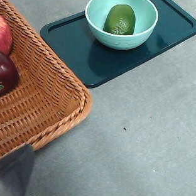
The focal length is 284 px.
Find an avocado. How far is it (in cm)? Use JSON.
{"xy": [120, 19], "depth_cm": 47.5}
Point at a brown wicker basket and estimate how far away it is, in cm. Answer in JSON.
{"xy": [54, 100], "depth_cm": 40.3}
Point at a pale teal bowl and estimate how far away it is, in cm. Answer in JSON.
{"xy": [144, 30], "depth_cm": 49.4}
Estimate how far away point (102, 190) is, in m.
0.345
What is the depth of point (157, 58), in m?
0.491
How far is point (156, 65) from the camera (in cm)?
48.3
